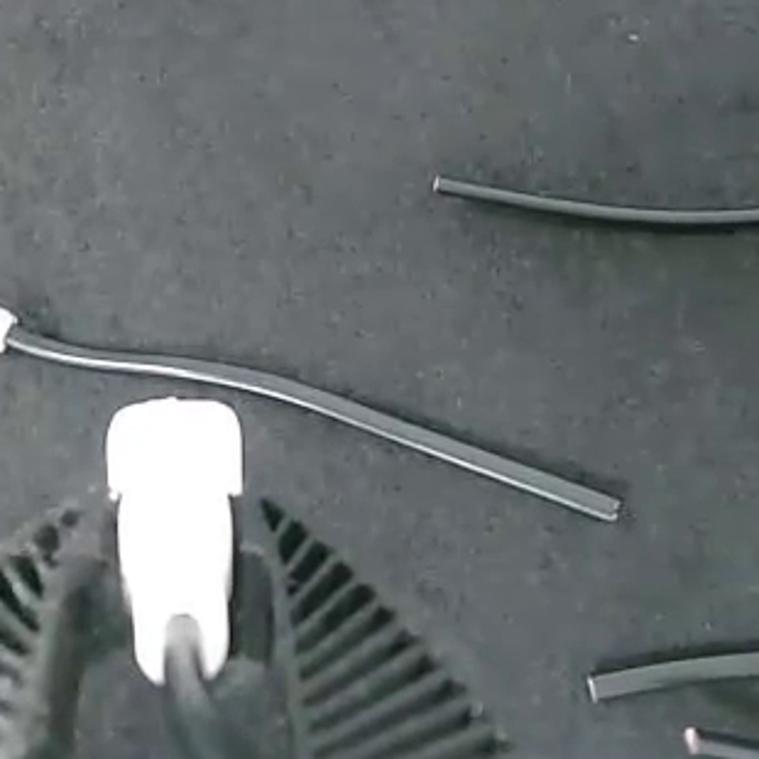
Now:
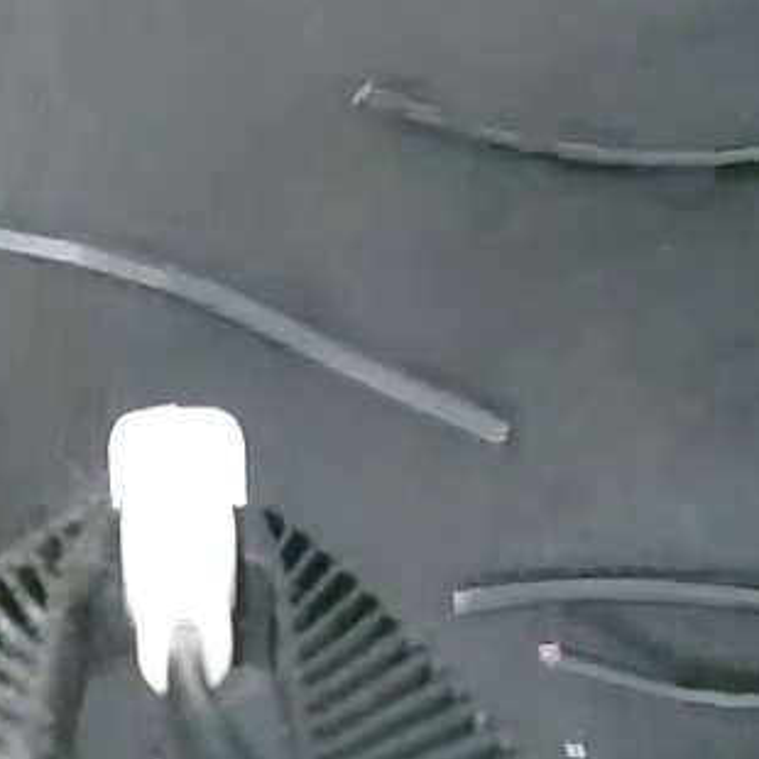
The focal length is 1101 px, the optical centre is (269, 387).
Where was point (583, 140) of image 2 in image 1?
[673, 203]
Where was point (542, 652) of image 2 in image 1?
[686, 738]
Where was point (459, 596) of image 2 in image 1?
[592, 683]
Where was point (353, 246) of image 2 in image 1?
[446, 332]
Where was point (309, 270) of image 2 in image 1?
[404, 361]
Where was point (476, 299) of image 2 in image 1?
[577, 375]
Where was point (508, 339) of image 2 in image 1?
[615, 412]
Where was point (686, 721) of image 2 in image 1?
out of view
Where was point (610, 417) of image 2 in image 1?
[734, 484]
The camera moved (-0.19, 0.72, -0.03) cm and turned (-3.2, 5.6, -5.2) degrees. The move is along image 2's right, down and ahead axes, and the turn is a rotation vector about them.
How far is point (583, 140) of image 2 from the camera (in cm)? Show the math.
In image 1: (673, 203)
Lens distortion: small
Without the rotation = (673, 203) rotated by (3.2, -5.6, 5.2) degrees = (575, 178)
Disparity in y = 178 - 140 = 38 px
Pixels from centre = 178 - 387 = -209 px
Depth = (focal length * move down - pixels from centre * move ahead) / disparity = (1101 * 0.72 - (-209) * (-0.03)) / 38 = (792.72 - 6.27) / 38 = 786.45 / 38 = 20.7 cm
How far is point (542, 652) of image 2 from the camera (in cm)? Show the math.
In image 1: (686, 738)
Lens distortion: small
Without the rotation = (686, 738) rotated by (3.2, -5.6, 5.2) degrees = (533, 692)
Disparity in y = 692 - 652 = 40 px
Pixels from centre = 692 - 387 = 305 px
Depth = (focal length * move down - pixels from centre * move ahead) / disparity = (1101 * 0.72 - 305 * (-0.03)) / 40 = (792.72 - (-9.15)) / 40 = 801.87 / 40 = 20.0 cm
